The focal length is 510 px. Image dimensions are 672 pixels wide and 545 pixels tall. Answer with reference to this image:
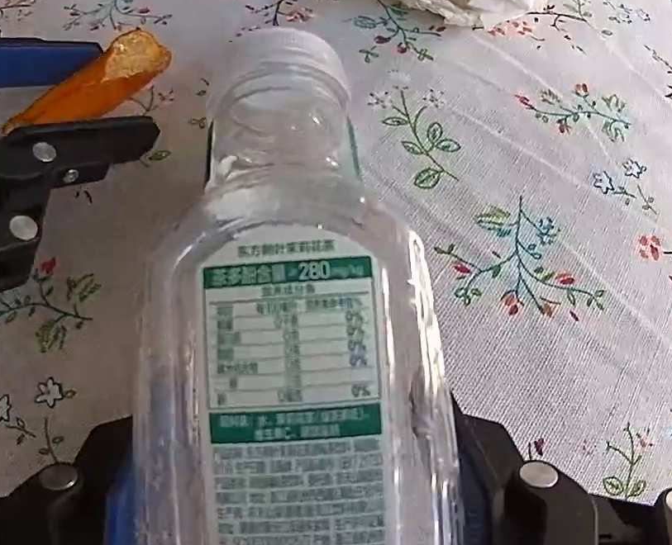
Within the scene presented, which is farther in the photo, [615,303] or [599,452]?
[615,303]

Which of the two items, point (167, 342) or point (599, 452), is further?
point (599, 452)

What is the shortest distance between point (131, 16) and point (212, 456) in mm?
195

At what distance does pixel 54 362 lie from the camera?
0.13m

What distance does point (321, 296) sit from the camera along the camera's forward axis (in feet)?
0.27

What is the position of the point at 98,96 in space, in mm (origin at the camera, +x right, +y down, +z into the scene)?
(-78, -58, 148)

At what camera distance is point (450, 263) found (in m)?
0.15

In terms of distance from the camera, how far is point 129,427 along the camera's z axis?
3.53 inches

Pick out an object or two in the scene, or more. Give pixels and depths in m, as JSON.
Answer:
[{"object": "empty plastic bottle", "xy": [299, 403], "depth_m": 0.076}, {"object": "tablecloth", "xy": [588, 196], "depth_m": 0.163}]

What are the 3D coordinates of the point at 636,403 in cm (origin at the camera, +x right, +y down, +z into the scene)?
(9.3, 4.1, 13.3)

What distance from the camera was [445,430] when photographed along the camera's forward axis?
0.263 feet

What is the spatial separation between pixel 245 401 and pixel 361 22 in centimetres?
17.0

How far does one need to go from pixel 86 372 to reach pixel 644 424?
16.6 cm

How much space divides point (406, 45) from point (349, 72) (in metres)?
0.03

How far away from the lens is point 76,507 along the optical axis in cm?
6.8

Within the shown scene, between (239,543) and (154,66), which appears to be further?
(154,66)

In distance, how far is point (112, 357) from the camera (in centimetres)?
13.1

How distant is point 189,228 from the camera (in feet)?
0.30
